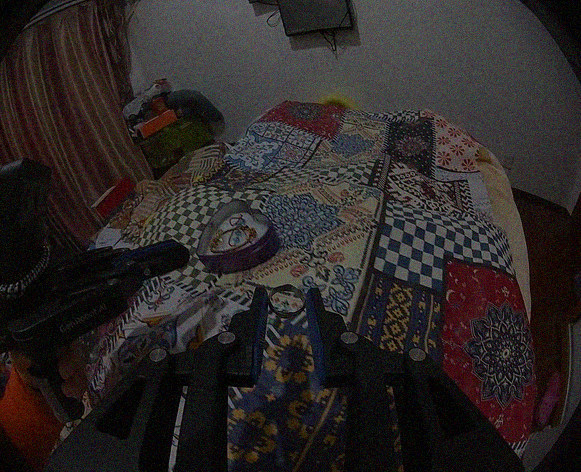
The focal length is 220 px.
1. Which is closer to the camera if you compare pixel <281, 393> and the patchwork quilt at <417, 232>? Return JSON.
{"result": "pixel <281, 393>"}
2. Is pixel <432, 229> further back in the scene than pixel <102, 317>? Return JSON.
{"result": true}
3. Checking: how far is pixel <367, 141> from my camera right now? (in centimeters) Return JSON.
{"result_cm": 54.8}
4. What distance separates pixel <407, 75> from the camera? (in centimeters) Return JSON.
{"result_cm": 84.2}
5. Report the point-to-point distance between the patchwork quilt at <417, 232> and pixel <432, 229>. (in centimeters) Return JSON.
{"result_cm": 2.5}
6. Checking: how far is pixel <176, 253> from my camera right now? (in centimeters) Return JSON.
{"result_cm": 15.0}
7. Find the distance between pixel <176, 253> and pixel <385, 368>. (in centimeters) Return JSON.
{"result_cm": 14.7}
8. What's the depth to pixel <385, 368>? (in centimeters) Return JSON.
{"result_cm": 6.2}
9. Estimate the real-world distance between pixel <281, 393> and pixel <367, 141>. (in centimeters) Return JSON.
{"result_cm": 61.1}
